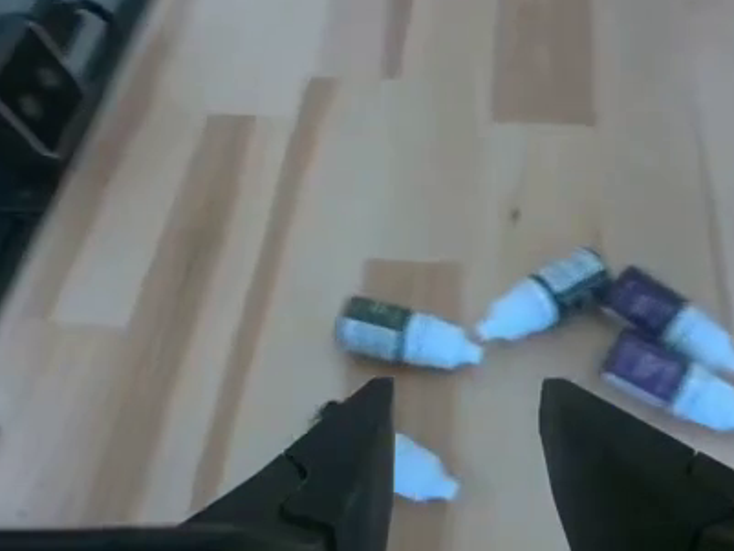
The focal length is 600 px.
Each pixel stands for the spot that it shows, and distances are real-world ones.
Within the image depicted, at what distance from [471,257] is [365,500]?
162 mm

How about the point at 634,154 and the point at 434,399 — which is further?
the point at 634,154

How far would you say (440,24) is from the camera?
0.299m

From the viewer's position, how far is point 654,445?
73mm

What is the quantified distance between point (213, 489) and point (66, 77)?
7.59 inches

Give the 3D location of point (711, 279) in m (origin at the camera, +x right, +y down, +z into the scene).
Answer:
(0.126, 0.001, 0.208)

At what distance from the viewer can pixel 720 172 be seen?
23.2 cm

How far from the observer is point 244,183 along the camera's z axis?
0.260 meters

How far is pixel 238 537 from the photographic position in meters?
0.037

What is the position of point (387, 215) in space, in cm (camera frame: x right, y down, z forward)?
(0.9, -2.4, 24.2)

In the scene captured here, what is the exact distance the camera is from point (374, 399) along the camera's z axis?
9.4cm

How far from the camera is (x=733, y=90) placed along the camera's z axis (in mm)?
253

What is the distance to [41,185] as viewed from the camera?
270 millimetres

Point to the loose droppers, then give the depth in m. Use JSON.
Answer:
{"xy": [544, 295], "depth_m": 0.195}

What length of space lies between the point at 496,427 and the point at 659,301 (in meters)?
0.067

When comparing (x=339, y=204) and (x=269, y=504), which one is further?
(x=339, y=204)

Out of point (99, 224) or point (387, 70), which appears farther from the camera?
point (387, 70)

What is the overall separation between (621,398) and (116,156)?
23.5cm
